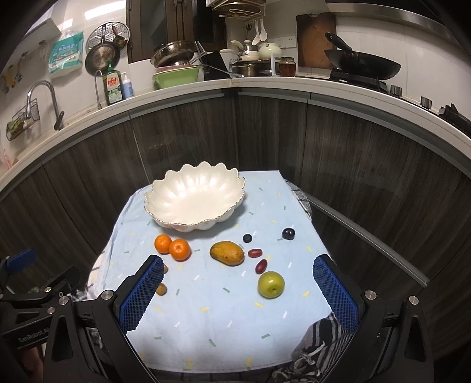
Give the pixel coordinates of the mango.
(227, 252)
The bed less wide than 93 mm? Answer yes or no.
I'd need a view that shows the bed, and this one doesn't.
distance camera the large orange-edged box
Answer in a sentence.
No large orange-edged box in view, so I can't say.
